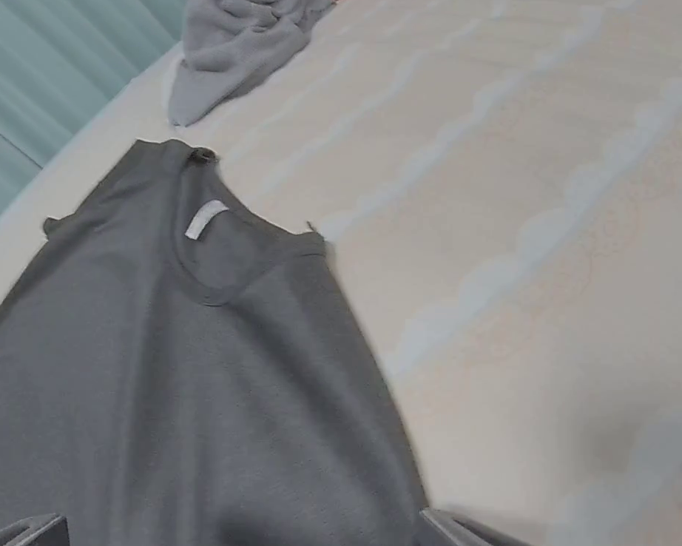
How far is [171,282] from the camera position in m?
0.218

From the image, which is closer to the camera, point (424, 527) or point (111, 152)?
point (424, 527)

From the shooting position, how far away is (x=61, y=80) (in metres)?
1.170

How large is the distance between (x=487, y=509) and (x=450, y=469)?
0.016 meters

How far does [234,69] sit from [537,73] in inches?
11.01

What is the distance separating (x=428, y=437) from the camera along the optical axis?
11.4cm

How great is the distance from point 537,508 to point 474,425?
30 millimetres

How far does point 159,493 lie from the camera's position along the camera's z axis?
0.422ft

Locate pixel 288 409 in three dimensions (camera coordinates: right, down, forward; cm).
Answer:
(-1.8, 5.0, 13.5)

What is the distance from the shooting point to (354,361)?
136mm

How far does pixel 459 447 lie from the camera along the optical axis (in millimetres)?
109

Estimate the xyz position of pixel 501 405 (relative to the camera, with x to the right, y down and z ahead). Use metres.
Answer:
(0.050, 0.038, 0.112)

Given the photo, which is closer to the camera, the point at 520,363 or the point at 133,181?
the point at 520,363

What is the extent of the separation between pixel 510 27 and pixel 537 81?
78mm

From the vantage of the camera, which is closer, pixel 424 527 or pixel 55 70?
pixel 424 527

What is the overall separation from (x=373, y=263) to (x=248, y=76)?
0.933ft

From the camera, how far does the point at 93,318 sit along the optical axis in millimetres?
237

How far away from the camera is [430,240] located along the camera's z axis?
16.3cm

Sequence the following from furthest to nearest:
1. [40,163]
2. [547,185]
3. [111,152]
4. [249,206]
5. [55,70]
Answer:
[40,163], [55,70], [111,152], [249,206], [547,185]

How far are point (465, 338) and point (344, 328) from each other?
44 millimetres

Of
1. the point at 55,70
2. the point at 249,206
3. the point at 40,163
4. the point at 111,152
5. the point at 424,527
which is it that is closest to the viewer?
the point at 424,527

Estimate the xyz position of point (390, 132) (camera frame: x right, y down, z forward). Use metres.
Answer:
(0.030, -0.081, 0.223)

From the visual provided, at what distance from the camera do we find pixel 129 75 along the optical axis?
1.297 meters
